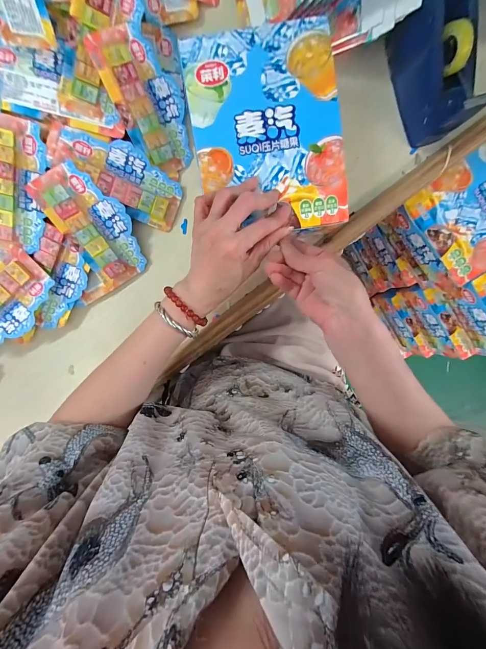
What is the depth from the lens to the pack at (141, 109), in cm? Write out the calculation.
Edges: (106, 27), (178, 176)
Real size across the view ≈ 20.0 cm
Size in the image = √((178 − 106)² + (176 − 27)²) = 165 px
Focal length ≈ 290 px
Distance from the camera = focal length × real size / size in the image = 290 × 20.0 / 165 = 35.2 cm
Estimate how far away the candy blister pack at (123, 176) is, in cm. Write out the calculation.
Edges: (49, 128), (178, 211)
Real size across the view ≈ 18.9 cm
Size in the image = √((178 − 49)² + (211 − 128)²) = 153 px
Distance from the camera = focal length × real size / size in the image = 290 × 18.9 / 153 = 35.8 cm
